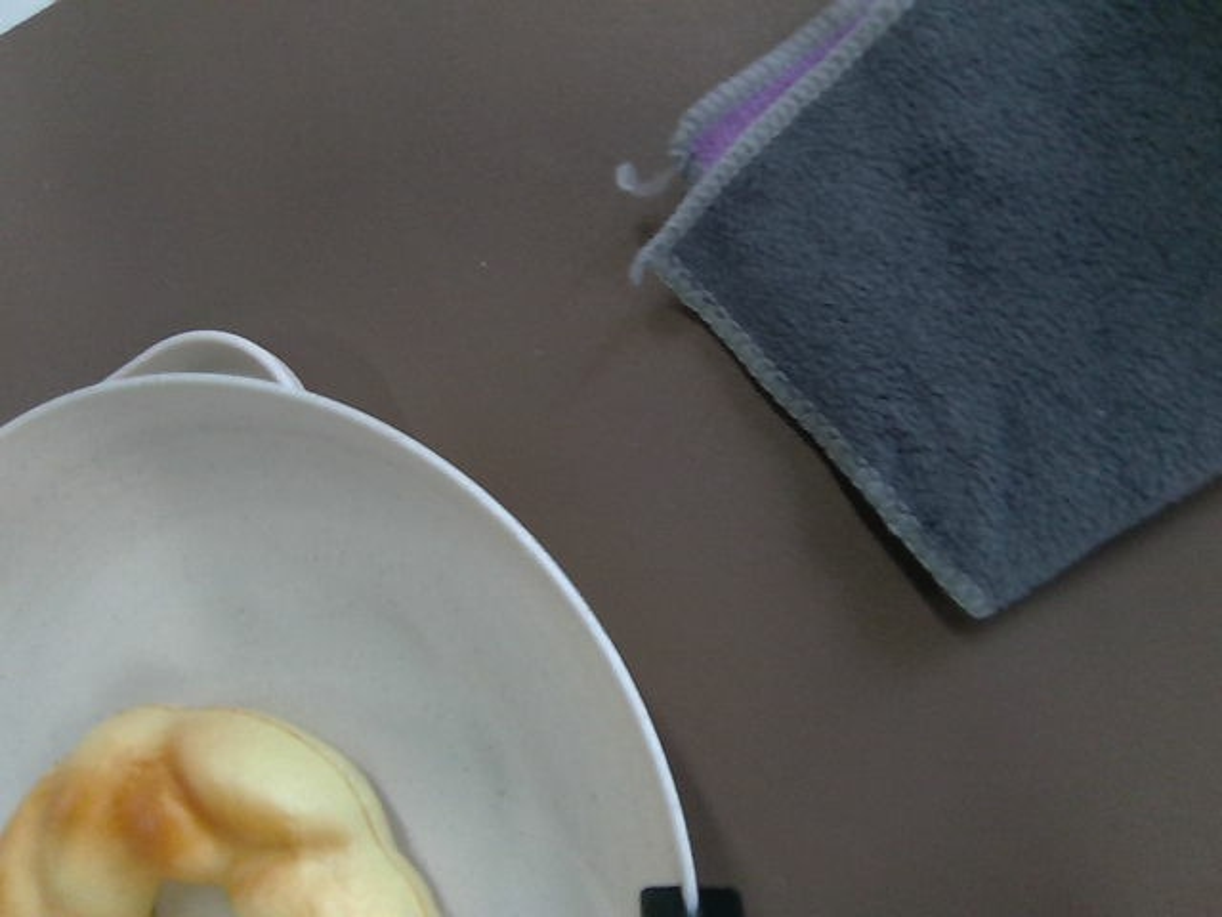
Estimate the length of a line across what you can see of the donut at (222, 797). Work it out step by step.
True size ≈ 7.6 cm
Opposite edges: (18, 811), (382, 811)
Apparent size = 382 - 18 = 364 px
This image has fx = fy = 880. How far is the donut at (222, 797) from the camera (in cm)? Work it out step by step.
Distance from the camera = focal length * true size / apparent size = 880 * 7.6 / 364 = 18.4 cm
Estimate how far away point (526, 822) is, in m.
0.186
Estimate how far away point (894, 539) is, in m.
0.198
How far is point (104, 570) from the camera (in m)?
0.204
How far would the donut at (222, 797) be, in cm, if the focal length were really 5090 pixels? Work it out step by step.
Distance from the camera = focal length * true size / apparent size = 5090 * 7.6 / 364 = 106.3 cm
